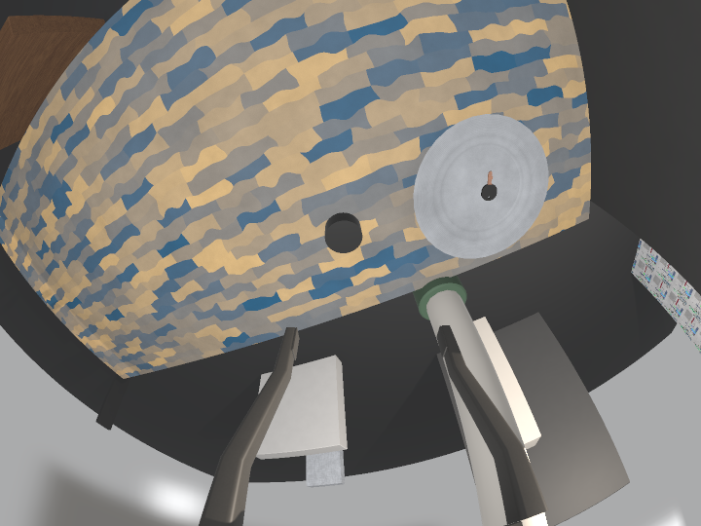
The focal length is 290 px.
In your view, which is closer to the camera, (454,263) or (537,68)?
(537,68)

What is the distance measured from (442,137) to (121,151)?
44.3 cm

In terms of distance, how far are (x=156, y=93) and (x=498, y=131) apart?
1.480 ft

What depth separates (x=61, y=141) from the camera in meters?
0.27

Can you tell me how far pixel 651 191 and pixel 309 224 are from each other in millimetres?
568

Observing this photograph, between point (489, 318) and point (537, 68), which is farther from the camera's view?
point (489, 318)

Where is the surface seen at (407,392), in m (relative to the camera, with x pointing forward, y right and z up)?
(2.165, 0.464, -1.050)

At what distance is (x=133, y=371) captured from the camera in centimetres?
60.4

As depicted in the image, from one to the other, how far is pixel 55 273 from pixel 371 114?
0.72m

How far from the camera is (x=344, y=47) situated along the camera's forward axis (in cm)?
26.7

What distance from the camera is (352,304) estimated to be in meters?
0.49

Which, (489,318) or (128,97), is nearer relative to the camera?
(128,97)

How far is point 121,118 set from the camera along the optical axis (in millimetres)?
275

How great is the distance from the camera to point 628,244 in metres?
1.46

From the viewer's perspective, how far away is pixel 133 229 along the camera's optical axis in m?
0.37

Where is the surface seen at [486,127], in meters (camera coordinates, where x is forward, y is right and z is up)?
(0.316, 0.175, 0.175)

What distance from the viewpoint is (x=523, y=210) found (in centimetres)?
39.3
